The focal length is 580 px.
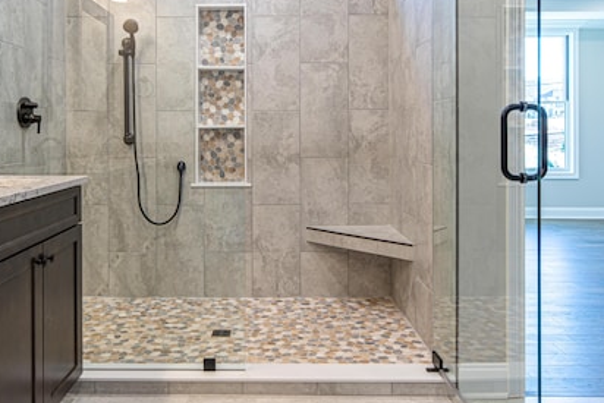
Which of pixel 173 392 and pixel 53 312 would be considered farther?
pixel 173 392

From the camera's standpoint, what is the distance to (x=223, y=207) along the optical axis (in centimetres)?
296

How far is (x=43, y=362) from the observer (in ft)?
6.42

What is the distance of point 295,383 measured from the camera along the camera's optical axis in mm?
2576

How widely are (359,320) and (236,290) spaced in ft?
3.05

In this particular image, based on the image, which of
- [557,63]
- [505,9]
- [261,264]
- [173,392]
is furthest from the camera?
[557,63]

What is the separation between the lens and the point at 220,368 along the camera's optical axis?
2.66m

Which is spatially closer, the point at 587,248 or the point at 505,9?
the point at 505,9

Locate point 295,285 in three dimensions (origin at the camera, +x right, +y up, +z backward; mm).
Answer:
(-53, -567, -4038)

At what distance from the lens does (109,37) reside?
2719mm

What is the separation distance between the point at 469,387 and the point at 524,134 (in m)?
1.06

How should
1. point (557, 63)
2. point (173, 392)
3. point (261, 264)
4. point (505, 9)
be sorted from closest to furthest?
point (505, 9) → point (173, 392) → point (261, 264) → point (557, 63)

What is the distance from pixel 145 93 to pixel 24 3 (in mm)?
754

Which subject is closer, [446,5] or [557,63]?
[446,5]

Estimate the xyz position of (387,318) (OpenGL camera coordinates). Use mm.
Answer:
(510, -704, -3641)

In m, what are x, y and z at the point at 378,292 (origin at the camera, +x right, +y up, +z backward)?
(0.52, -0.62, -4.13)

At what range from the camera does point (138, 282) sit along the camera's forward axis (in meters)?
2.85

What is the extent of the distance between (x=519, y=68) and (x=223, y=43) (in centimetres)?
161

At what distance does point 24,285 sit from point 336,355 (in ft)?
5.33

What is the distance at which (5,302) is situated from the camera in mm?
1651

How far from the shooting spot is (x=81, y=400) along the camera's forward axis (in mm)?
2451

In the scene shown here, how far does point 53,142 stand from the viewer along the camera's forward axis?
2.80m

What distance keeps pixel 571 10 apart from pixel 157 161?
638 cm
